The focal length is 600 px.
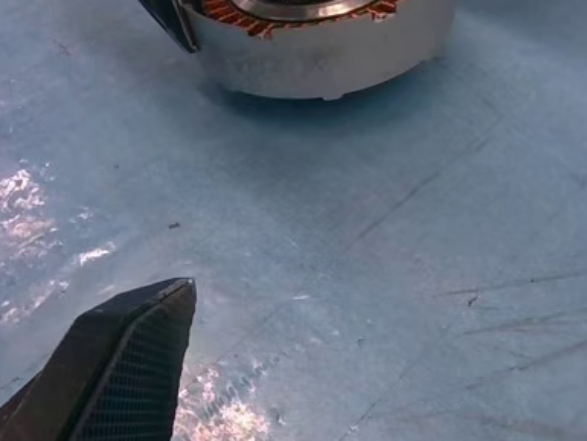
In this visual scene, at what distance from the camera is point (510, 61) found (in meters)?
0.222

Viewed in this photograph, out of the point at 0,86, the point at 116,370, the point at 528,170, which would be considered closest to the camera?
the point at 116,370

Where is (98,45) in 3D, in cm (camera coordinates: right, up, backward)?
(-7.4, 6.7, -23.5)

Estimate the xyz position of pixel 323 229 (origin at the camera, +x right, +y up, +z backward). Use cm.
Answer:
(1.0, -0.3, -18.1)

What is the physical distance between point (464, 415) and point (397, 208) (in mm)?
66

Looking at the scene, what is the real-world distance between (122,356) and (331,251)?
108 millimetres

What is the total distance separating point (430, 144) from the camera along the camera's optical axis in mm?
200

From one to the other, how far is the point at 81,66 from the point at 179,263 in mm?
97

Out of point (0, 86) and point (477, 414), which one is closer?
point (477, 414)

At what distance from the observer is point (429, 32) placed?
0.194m

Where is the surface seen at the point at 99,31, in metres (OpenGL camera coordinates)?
(-0.075, 0.074, -0.240)

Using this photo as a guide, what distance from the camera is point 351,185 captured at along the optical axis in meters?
0.191

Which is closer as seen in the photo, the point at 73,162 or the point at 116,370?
the point at 116,370

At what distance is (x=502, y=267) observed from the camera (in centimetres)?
17.1

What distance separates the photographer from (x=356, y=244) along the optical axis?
17.8 cm

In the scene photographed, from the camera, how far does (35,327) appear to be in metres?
0.167

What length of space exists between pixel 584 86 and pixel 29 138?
195mm

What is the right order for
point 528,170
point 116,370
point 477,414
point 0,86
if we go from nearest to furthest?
point 116,370 → point 477,414 → point 528,170 → point 0,86

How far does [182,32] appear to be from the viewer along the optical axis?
0.193 meters

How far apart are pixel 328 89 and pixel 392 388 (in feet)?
0.309

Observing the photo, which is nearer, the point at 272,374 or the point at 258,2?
the point at 272,374

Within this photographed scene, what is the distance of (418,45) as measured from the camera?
0.634 ft
